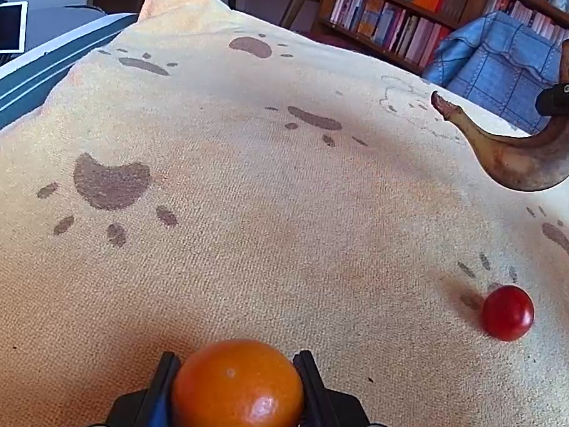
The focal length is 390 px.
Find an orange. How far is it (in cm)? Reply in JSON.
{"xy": [237, 403], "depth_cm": 9.0}
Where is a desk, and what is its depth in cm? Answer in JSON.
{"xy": [241, 239], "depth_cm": 17.6}
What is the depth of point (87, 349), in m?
0.13
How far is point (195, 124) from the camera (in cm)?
22.5
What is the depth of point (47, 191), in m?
0.17
